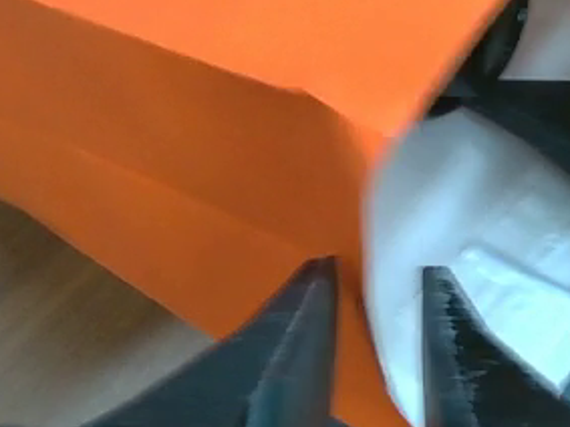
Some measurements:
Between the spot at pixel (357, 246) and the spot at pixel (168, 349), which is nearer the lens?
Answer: the spot at pixel (357, 246)
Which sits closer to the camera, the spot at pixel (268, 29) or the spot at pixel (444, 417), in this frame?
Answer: the spot at pixel (444, 417)
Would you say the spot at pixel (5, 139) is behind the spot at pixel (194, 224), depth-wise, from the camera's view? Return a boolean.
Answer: true
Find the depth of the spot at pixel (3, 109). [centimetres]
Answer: approximately 23.4 cm
